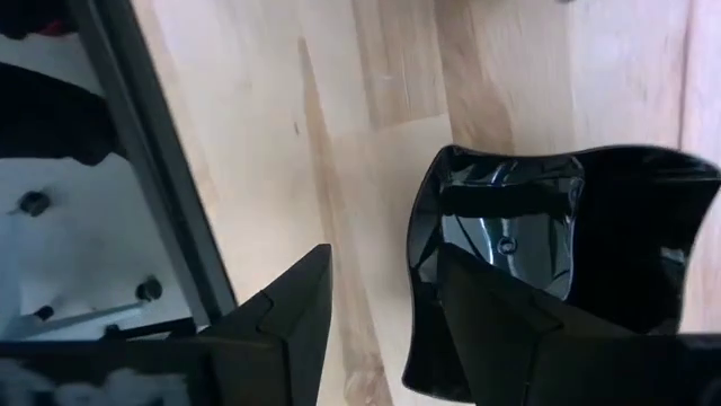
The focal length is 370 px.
What's the depth of pixel (273, 60) in this frame?
Answer: 121 millimeters.
In terms of distance from the camera, by what margin does pixel (227, 18) exceed pixel (464, 324)?
Answer: 30 millimeters.
dist the black frame rail at pixel (158, 169) to pixel (227, 18)?
Answer: 57 millimeters.
Measure the straight-line distance from pixel (464, 324) to pixel (126, 23).
Answer: 136 millimeters.
Say how far pixel (296, 33) is from pixel (273, 60).
Answer: 12 millimeters.
How far is it from pixel (527, 125) over to pixel (604, 125)?
Answer: 27 millimeters.
Work out how far pixel (296, 33) is from the camera's viewpoint.
Answer: 119 millimeters.
